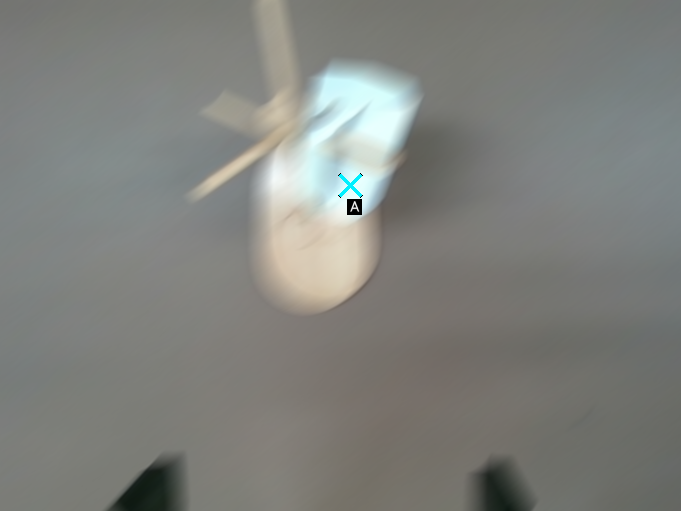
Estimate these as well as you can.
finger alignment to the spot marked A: Right by 0.1 in; up by 5.4 in.
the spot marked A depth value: 16.5 in.
